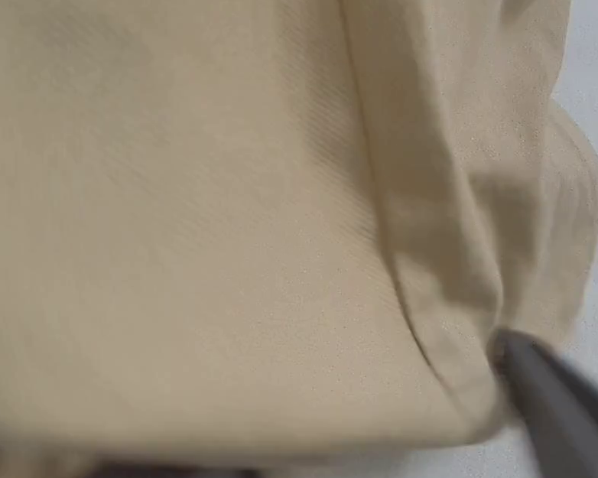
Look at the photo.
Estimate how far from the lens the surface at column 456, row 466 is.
0.130 m
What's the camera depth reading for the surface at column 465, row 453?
0.136 m
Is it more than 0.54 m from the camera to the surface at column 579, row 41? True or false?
false
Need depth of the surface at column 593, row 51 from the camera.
0.235 m
